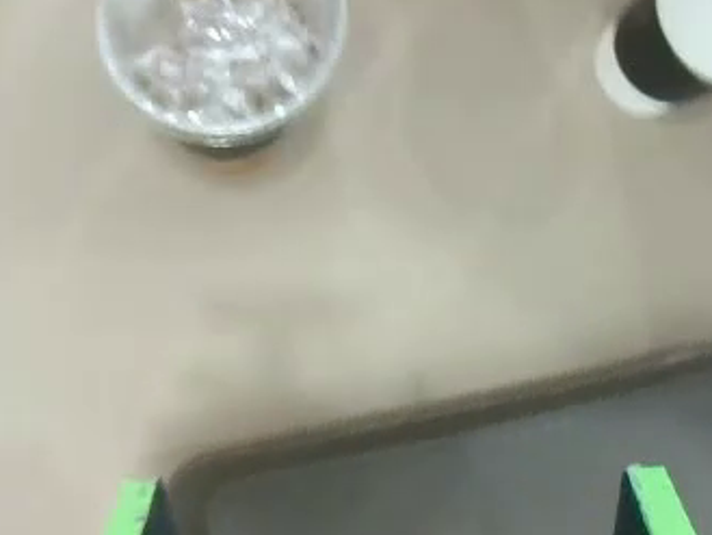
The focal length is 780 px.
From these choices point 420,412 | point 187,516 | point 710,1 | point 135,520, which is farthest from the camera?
point 420,412

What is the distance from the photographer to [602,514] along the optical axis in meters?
0.423

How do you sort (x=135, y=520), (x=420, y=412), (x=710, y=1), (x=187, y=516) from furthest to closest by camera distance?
(x=420, y=412)
(x=187, y=516)
(x=710, y=1)
(x=135, y=520)

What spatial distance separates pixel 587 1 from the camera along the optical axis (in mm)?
448

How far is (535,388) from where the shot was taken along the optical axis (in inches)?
16.80

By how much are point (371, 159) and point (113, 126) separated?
142mm

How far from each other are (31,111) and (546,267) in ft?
0.987

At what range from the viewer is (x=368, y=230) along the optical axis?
422mm

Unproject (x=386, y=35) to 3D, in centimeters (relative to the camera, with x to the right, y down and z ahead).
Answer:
(1.5, -13.0, 43.0)

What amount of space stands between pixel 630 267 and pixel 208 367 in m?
0.246

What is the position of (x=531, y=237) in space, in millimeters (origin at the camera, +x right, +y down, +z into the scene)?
(98, -17, 432)

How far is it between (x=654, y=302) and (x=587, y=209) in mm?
69

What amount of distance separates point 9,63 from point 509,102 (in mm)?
286

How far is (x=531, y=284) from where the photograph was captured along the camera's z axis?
1.412 ft

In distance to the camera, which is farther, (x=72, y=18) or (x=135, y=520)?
(x=72, y=18)

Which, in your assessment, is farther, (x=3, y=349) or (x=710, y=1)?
(x=3, y=349)

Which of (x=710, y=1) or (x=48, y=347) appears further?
(x=48, y=347)

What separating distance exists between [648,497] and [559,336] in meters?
0.327

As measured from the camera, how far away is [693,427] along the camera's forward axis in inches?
17.10

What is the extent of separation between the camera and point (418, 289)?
16.64 inches

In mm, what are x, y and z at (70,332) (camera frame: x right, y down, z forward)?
(-152, 34, 397)

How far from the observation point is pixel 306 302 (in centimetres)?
41.4

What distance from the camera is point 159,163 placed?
1.344 ft
